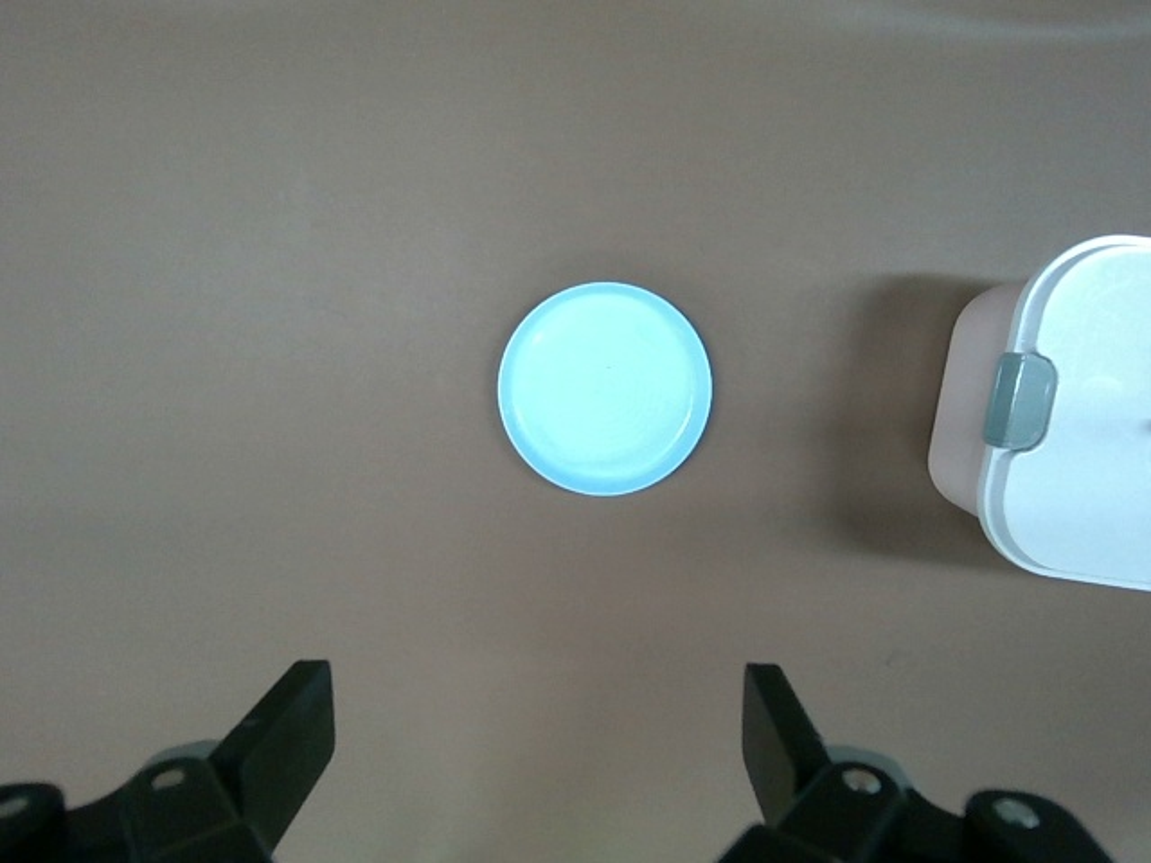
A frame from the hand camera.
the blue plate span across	18.6 centimetres
